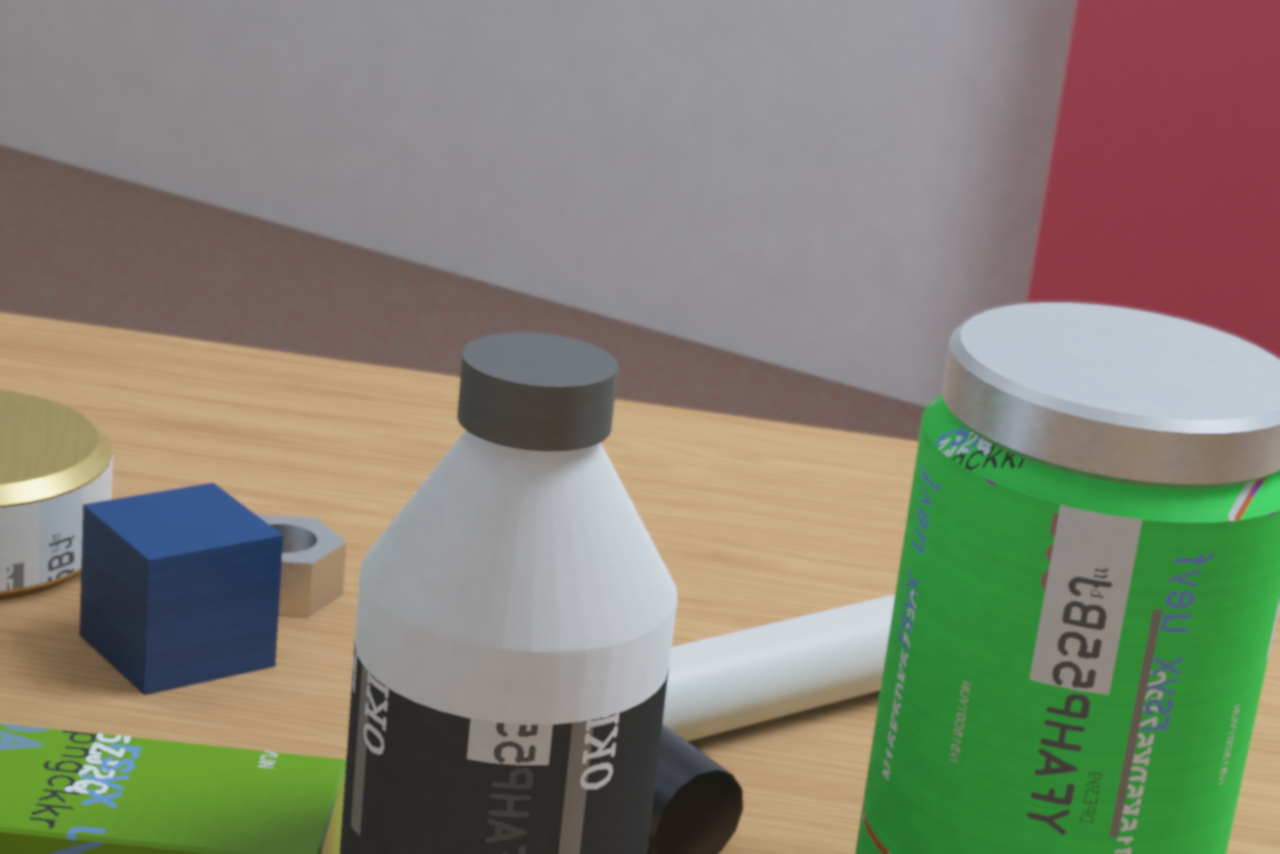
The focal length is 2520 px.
<question>Find the depth of the bottle near [512, 630]. Use millimetres.</question>
<answer>around 469 millimeters</answer>
<question>Find the depth of the spot at [424, 626]. Use millimetres.</question>
<answer>around 472 millimeters</answer>
<question>Find the depth of the cube near [179, 587]. Use millimetres.</question>
<answer>around 656 millimeters</answer>
<question>Find the depth of the spot at [1130, 799]. Use millimetres.</question>
<answer>around 525 millimeters</answer>
<question>Find the depth of the spot at [794, 629]. Use millimetres.</question>
<answer>around 681 millimeters</answer>
<question>Find the depth of the spot at [1072, 294]. Use millimetres.</question>
<answer>around 2642 millimeters</answer>
<question>What's the distance to the spot at [735, 809] from the camera position? Use millimetres.</question>
<answer>around 610 millimeters</answer>
<question>How long would a straight line from the cube near [179, 587] to the bottle near [512, 630] be? Use millimetres.</question>
<answer>around 210 millimeters</answer>
